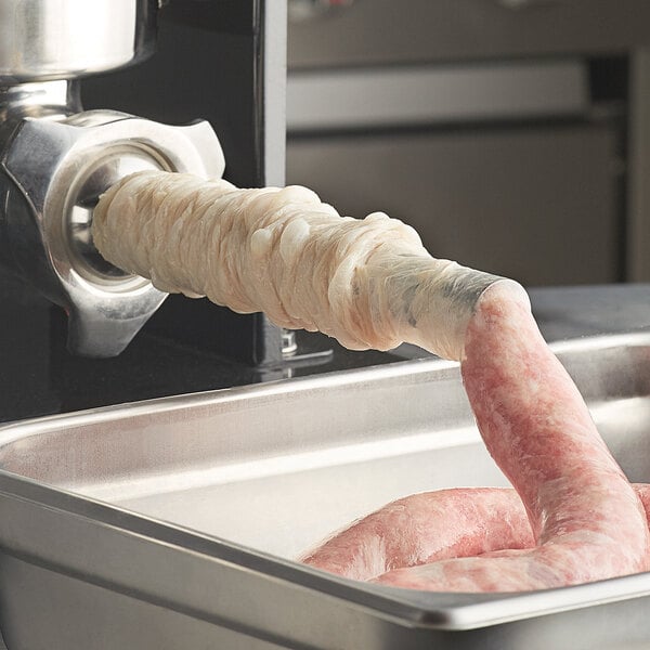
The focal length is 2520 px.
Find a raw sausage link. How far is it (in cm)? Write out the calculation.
Position in the image: (540, 466)
Opposite edges: (503, 286), (563, 585)
Apparent span = √((563 - 503)² + (585 - 286)²) = 305 px
Real span ≈ 11.5 cm
Depth = focal length × real span / apparent span = 2520 × 11.5 / 305 = 95.0 cm
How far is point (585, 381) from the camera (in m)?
1.25
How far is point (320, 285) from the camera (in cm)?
108.4
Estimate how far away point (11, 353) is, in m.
1.32
